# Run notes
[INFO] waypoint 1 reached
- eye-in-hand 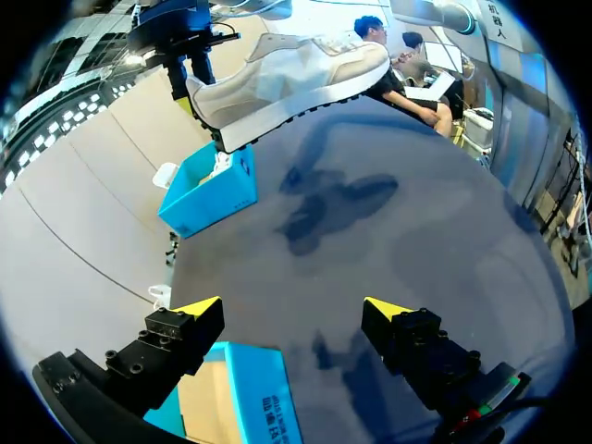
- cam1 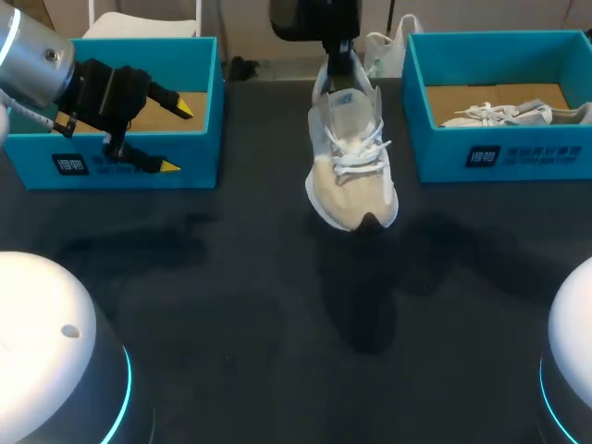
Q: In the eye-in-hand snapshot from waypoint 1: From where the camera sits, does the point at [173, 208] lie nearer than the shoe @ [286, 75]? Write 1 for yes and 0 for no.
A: 0
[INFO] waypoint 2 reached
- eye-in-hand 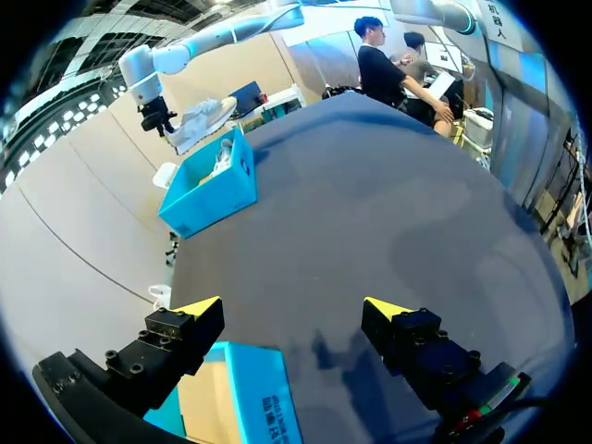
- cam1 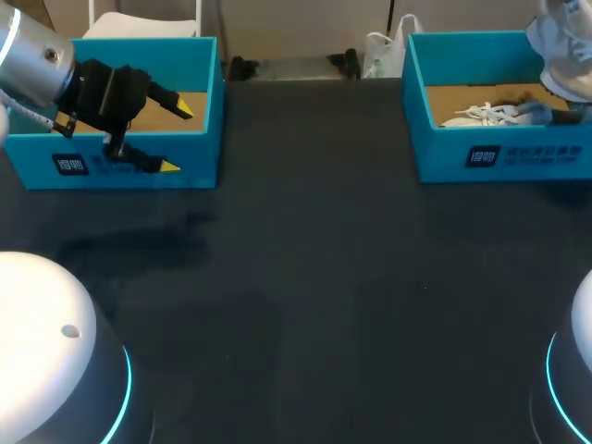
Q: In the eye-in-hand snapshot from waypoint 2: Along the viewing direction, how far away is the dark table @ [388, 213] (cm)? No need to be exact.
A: The estimated depth of the dark table @ [388, 213] from the camera is 38cm.
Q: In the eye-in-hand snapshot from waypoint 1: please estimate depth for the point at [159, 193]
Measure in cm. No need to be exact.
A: The range from the camera to the point at [159, 193] is 207cm.
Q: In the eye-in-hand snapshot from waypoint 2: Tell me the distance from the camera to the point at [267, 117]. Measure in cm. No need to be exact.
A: The point at [267, 117] is at a depth of 171cm.
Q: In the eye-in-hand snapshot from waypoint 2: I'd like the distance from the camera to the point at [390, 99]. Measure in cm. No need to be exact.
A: Measured from the camera, the point at [390, 99] is 106cm away.
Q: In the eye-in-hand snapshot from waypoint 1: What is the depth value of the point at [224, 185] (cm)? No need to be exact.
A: Measured from the camera, the point at [224, 185] is 50cm away.
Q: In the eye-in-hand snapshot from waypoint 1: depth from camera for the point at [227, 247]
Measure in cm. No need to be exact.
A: The camera is separated from the point at [227, 247] by 50cm.
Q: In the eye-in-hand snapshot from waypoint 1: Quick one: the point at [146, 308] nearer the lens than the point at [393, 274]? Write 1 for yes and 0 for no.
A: 0
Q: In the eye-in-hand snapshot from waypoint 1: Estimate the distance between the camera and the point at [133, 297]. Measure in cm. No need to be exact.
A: The point at [133, 297] lies at roughly 112cm from the camera.
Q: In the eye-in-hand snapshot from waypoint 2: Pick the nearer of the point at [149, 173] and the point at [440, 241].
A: Of the point at [149, 173] and the point at [440, 241], the lower depth value goes to the point at [440, 241].
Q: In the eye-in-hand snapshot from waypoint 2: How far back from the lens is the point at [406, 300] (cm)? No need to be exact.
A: The point at [406, 300] lies at roughly 27cm from the camera.
